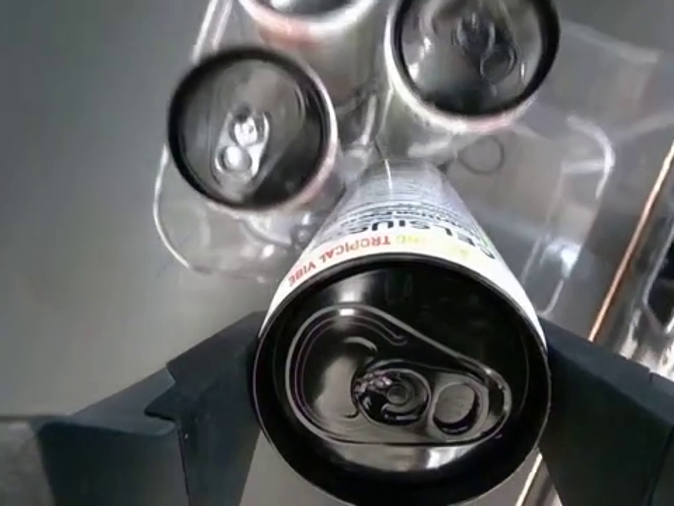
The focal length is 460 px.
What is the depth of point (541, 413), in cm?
8.7
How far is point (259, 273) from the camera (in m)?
0.319
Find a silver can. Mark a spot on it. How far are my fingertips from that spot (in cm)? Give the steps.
Where the fingertips would meet: pixel (392, 336), depth ≈ 11.0 cm
Silver can: pixel (253, 132), depth ≈ 15.3 cm
Forward = object depth − fingertip depth = 15.3 − 11.0 = 4.3 cm
Right of the fingertips ≈ -4.3 cm
Down from the fingertips ≈ -6.1 cm
Distance = √(forward² + right² + down²) = √(4.3² + (-4.3)² + (-6.1)²) = 8.6 cm
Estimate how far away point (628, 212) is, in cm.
31.0
